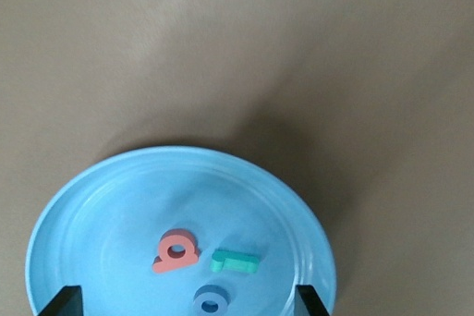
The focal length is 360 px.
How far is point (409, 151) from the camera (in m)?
0.220
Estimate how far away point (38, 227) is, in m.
0.211
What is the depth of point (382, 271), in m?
0.245
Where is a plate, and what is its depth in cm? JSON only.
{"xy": [80, 209], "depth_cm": 22.6}
